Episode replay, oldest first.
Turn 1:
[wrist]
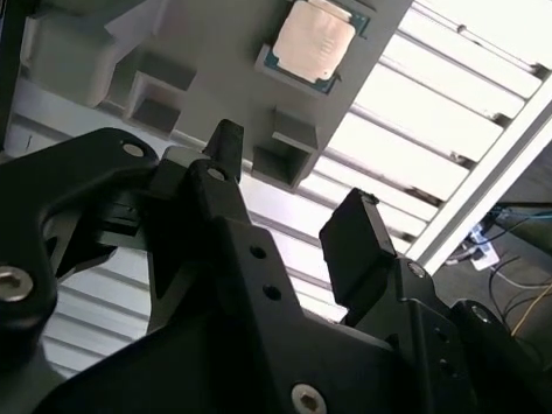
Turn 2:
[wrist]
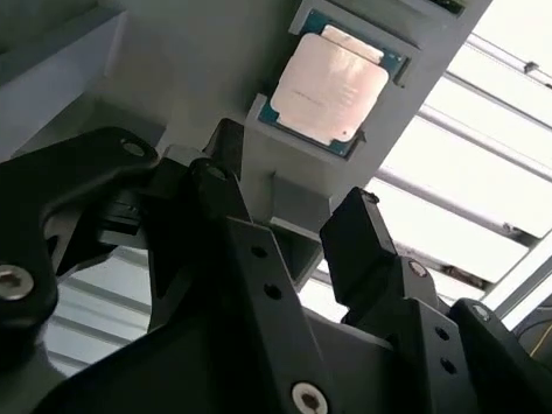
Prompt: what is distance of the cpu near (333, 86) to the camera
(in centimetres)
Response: The estimated depth of the cpu near (333, 86) from the camera is 20.4 cm.

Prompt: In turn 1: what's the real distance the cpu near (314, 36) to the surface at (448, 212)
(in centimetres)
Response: The real-world distance between the cpu near (314, 36) and the surface at (448, 212) is approximately 18.9 cm.

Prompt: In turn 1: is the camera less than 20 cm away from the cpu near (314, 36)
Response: No

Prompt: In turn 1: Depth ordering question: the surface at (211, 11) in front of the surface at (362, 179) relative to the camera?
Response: Yes

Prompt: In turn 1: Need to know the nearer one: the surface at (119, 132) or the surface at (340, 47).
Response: Depth-wise, of the surface at (119, 132) and the surface at (340, 47), the nearer is the surface at (119, 132).

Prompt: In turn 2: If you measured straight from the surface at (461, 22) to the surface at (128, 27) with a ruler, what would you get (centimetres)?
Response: The segment joining the surface at (461, 22) and the surface at (128, 27) has a length of 14.8 cm.

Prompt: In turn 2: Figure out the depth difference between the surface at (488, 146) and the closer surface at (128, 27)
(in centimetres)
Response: With the surface at (128, 27) set to zero depth, the surface at (488, 146) sits at 3.8 cm.

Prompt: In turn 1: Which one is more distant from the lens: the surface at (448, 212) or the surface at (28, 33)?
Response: Given the surface at (448, 212) and the surface at (28, 33), the farther one from the lens is the surface at (448, 212).

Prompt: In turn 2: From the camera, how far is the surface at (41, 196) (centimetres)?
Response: The surface at (41, 196) appears at a camera distance of 8.0 cm.

